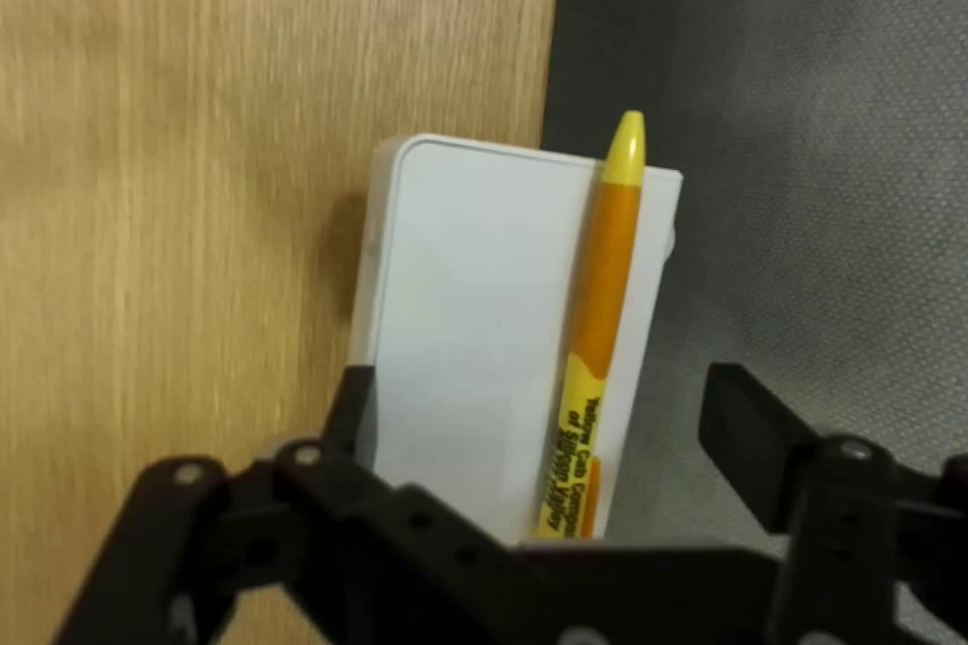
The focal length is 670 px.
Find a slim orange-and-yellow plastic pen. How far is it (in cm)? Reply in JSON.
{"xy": [605, 282], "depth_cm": 15.1}
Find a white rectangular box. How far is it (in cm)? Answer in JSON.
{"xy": [475, 269], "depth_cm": 15.0}
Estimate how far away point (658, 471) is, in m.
0.305
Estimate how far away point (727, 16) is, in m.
0.273
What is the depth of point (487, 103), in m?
0.231
